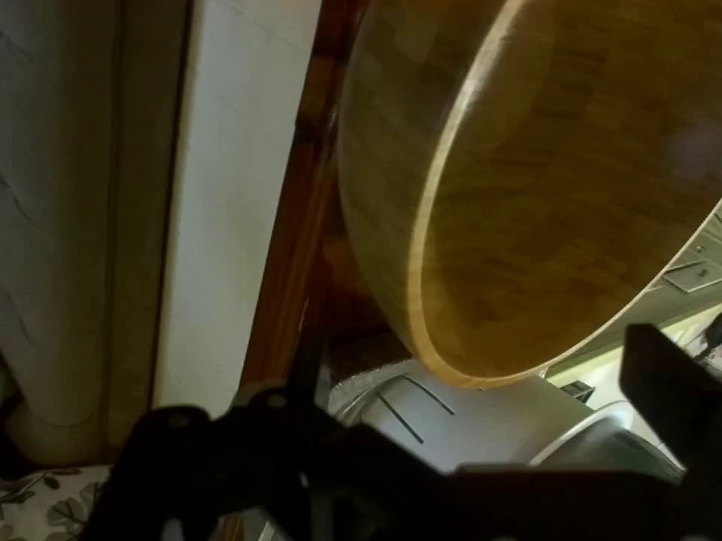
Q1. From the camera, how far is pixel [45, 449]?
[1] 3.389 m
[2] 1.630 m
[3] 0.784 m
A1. 3

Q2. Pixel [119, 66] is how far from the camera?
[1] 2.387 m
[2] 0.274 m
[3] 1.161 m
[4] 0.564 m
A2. 4

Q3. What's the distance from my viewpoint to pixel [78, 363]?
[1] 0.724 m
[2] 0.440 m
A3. 1

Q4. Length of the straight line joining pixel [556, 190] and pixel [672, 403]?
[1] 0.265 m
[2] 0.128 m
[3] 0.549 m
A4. 1

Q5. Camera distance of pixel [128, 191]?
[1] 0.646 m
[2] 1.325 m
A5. 1

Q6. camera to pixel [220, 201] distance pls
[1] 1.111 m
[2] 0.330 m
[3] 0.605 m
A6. 3

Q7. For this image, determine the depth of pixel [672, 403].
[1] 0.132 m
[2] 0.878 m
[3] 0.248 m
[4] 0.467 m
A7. 1

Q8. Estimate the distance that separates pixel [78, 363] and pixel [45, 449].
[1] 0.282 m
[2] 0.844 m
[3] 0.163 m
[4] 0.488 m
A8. 3

